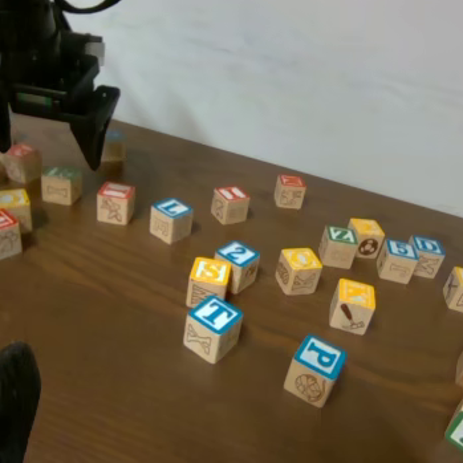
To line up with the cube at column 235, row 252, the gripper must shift left.
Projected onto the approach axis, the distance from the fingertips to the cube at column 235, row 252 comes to 25.7 centimetres.
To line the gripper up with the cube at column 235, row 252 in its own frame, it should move 1.5 centimetres to the left and 10.7 centimetres down.
